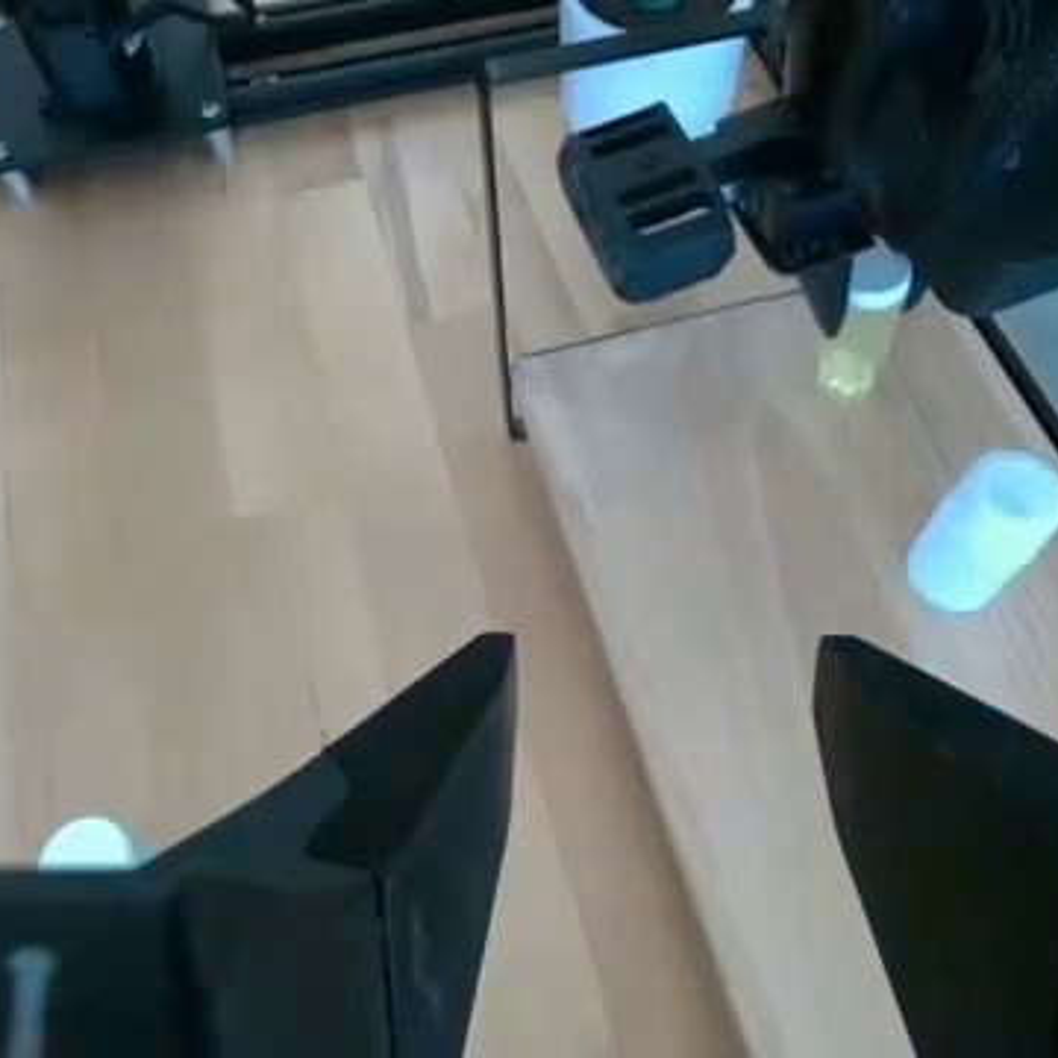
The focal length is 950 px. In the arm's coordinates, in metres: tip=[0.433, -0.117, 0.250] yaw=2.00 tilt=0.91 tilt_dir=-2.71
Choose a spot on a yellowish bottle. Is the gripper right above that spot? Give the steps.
Yellowish bottle: at (856, 354)
Where the gripper would land: (610, 965)
Offset right in the image: about 0.095 m
Offset up in the image: about 0.204 m
Image right, in the arm's axes = (cos(yaw), sin(yaw)) = (cos(2.00), sin(2.00)) = (-0.416, 0.909)
Image up, in the arm's axes = (-sin(yaw), cos(yaw)) = (-0.909, -0.416)
Move = offset right * image right + offset up * image up = 0.095 * (-0.416, 0.909) + 0.204 * (-0.909, -0.416) = (-0.225, 0.001) m
New position = tip + move = (0.433, -0.117) + (-0.225, 0.001) = (0.208, -0.116) m
Distance to move = sqrt((-0.225)^2 + 0.001^2) = 0.225 m
Lined up (within 0.02 m)? 0.225 >= 0.02, so no
